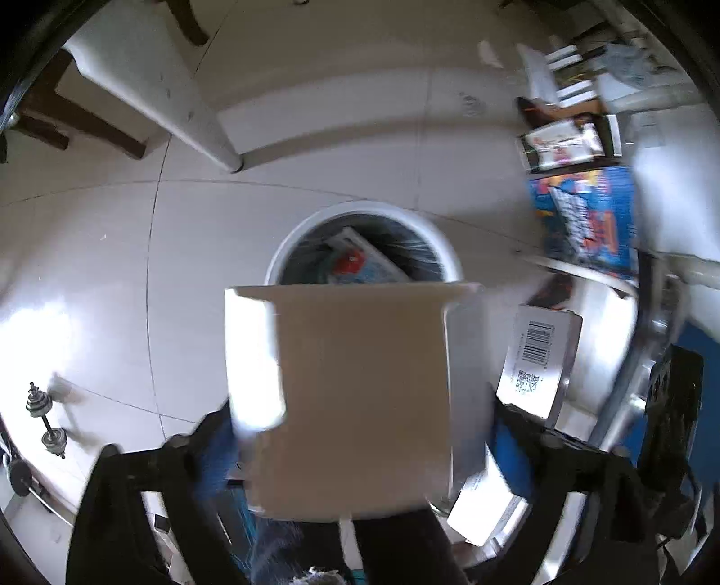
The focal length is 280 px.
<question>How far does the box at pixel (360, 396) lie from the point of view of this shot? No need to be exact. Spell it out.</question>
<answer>Eighty-one millimetres.</answer>
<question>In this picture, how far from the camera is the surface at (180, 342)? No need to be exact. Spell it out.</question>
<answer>Five hundred forty-one millimetres.</answer>
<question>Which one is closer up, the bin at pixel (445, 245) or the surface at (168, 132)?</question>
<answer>The bin at pixel (445, 245).</answer>
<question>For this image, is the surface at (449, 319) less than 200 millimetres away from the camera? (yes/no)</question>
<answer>Yes.</answer>
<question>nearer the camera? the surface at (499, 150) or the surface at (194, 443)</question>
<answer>The surface at (194, 443).</answer>
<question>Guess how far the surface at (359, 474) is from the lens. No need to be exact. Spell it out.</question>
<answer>Seventy-seven millimetres.</answer>
